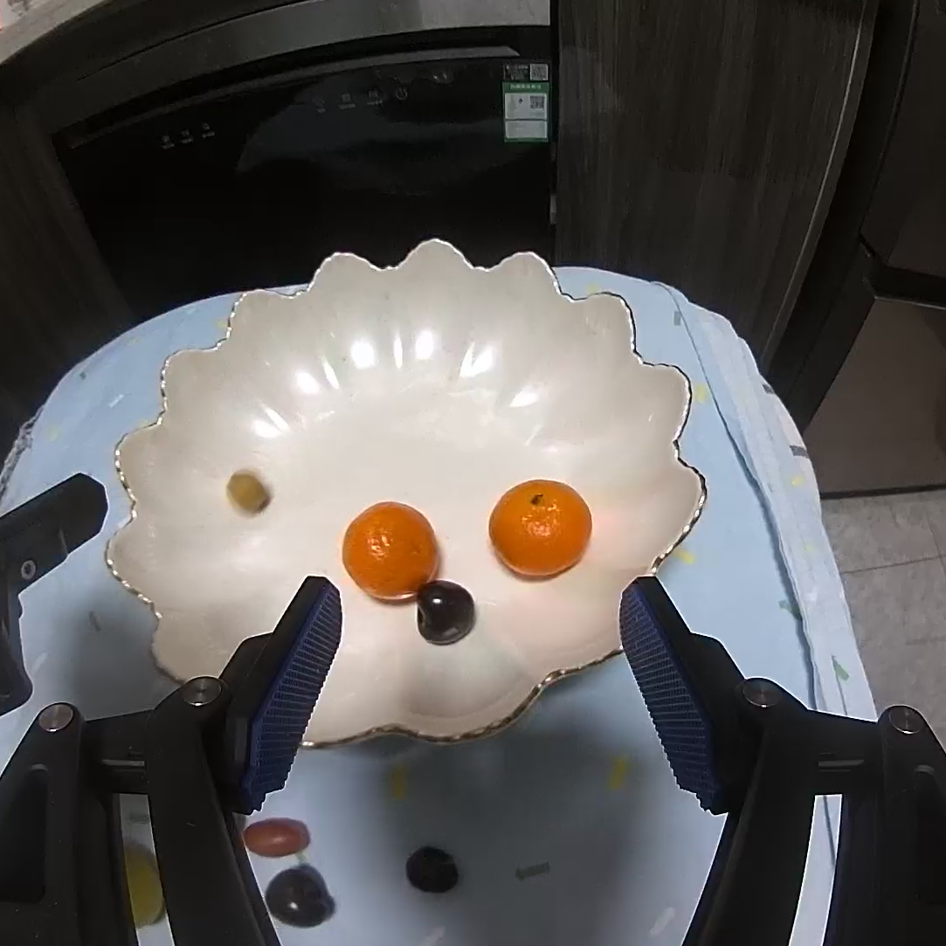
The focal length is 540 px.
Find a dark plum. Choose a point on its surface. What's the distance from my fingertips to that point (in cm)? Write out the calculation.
Where the fingertips would meet: at (486, 587), depth: about 12.9 cm
Dark plum: at (445, 611), depth: about 22.2 cm
Forward = object depth - fingertip depth = 22.2 - 12.9 = 9.3 cm
Right of the fingertips: about -1.7 cm
Down from the fingertips: about 3.7 cm
Straight-line distance = sqrt(forward^2 + right^2 + down^2) = sqrt(9.3^2 + (-1.7)^2 + 3.7^2) = 10.2 cm
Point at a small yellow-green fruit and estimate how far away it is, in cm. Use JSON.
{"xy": [248, 491], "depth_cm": 27.3}
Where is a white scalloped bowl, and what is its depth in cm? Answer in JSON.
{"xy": [403, 327], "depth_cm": 33.2}
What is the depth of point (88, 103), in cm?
39.0
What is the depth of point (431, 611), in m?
0.223
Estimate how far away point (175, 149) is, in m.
0.463
